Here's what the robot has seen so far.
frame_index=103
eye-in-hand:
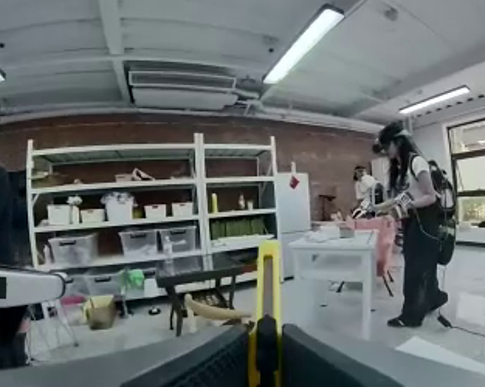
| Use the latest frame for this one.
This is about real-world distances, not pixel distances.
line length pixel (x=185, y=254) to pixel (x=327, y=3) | 2.7 m |
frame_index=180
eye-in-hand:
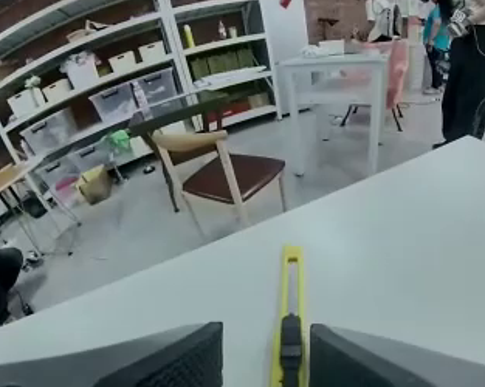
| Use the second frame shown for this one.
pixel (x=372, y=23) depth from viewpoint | 2.3 m |
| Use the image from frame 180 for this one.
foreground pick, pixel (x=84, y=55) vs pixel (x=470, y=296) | pixel (x=470, y=296) |
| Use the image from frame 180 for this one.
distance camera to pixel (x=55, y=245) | 1.7 m |
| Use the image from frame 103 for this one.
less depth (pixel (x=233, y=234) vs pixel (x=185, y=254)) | pixel (x=185, y=254) |
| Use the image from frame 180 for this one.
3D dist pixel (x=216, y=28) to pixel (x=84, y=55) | 1.5 m |
